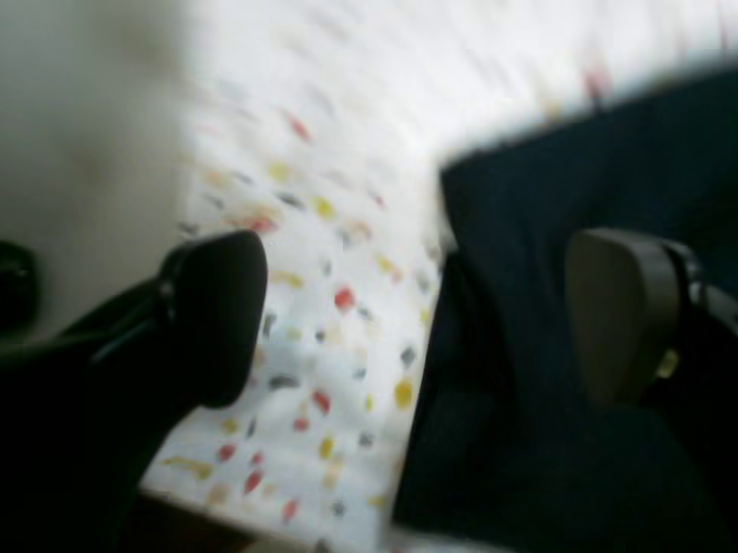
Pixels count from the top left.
I need to know: is the point at (454,87) over 0.4 m from the camera?
No
So how far away from us is the point at (203,99) in this picture, in metres?
0.264 m
From the camera, how far is the point at (367,105), in metres?
0.234 m
Distance from the point at (440,222) to the point at (203,99), in metres?
0.162 m
